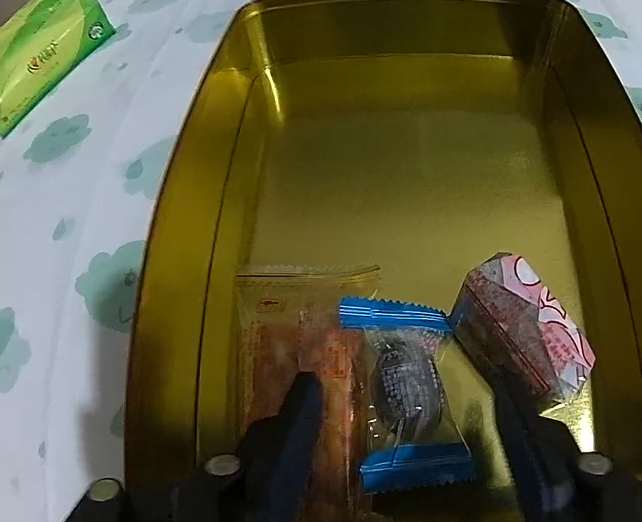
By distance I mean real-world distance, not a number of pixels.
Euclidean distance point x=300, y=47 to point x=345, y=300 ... 16 cm
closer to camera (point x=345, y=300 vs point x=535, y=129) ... point x=345, y=300
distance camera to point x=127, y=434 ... 11 cm
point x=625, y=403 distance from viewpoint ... 12 cm
